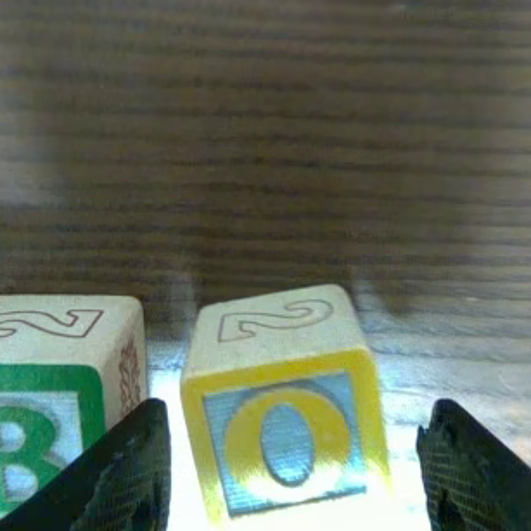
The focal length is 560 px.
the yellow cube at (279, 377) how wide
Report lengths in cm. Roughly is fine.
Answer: 3 cm wide.
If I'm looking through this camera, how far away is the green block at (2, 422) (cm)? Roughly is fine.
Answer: Close to 8 cm.
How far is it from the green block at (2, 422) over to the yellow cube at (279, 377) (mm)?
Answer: Somewhere around 42 mm.
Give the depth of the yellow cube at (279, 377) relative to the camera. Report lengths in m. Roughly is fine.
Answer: That's 0.08 m.
